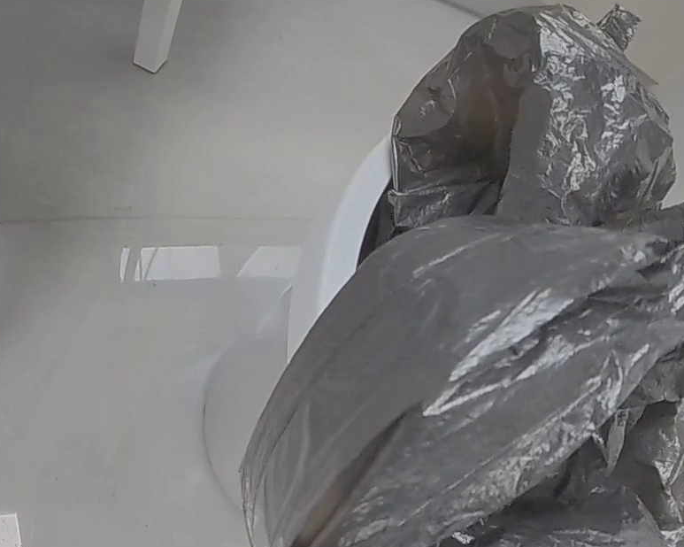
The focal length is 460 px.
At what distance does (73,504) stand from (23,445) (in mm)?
56

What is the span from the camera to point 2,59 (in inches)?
13.85

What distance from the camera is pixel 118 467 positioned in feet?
0.925

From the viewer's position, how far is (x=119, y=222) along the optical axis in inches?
14.00

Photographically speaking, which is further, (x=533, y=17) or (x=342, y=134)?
(x=342, y=134)

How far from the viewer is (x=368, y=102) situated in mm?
577

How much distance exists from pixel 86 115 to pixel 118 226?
0.121 meters

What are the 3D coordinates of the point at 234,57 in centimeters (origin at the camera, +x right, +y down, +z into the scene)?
(-11.2, -24.6, 49.4)

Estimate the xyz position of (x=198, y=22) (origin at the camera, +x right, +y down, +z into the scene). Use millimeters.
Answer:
(-153, -295, 488)

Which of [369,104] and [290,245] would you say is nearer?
[290,245]

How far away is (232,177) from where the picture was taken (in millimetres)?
432

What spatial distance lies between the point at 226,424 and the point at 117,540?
12.0 cm

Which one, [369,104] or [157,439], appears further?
[369,104]

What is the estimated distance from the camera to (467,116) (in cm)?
13.4

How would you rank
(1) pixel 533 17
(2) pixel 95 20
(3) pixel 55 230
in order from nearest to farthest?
(1) pixel 533 17 < (3) pixel 55 230 < (2) pixel 95 20

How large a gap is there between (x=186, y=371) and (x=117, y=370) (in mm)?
54

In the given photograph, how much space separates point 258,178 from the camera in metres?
0.448

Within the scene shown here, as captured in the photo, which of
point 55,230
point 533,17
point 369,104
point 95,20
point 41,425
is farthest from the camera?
point 369,104

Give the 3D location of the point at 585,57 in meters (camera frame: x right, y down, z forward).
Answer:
(0.070, -0.062, 0.122)

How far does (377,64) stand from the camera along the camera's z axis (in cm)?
61.8

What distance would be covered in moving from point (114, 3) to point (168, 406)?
0.439 metres

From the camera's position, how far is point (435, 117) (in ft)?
0.450

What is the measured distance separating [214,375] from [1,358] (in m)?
0.165
